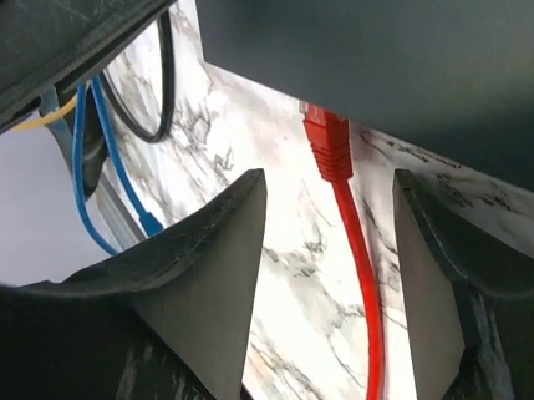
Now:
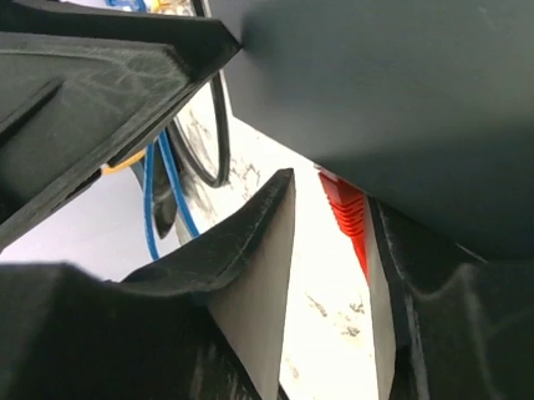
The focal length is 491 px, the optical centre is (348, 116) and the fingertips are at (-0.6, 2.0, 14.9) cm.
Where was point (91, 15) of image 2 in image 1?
out of view
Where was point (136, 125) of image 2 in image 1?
[104, 33]
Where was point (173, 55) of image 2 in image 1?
out of view
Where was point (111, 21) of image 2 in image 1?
out of view
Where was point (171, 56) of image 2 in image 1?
out of view
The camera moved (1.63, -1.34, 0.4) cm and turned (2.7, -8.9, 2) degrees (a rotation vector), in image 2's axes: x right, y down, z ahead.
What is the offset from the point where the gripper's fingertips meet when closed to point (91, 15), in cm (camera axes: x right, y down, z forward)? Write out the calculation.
Match in image 1: out of view, so can't triangulate
Estimated depth ≈ 16.5 cm
Right of the camera = (x − centre x) × depth / focal length = (91 − 348) × 16.5 / 491 = -8.6 cm
Down from the camera = (y − centre y) × depth / focal length = (15 − 116) × 16.5 / 491 = -3.4 cm
Offset = (right, down, depth) − fingertips = (-8.6, -3.4, 16.5) − (-0.6, 2.0, 14.9) = (-8.0, -5.4, 1.6) cm
Between the fingers? no
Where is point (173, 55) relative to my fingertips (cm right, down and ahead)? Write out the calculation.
Match in image 1: out of view, so can't triangulate
Estimated depth ≈ 13.1 cm
Right of the camera = (x − centre x) × depth / focal length = (173 − 348) × 13.1 / 491 = -4.7 cm
Down from the camera = (y − centre y) × depth / focal length = (55 − 116) × 13.1 / 491 = -1.6 cm
Offset = (right, down, depth) − fingertips = (-4.7, -1.6, 13.1) − (-0.6, 2.0, 14.9) = (-4.1, -3.6, -1.8) cm
Between the fingers? no
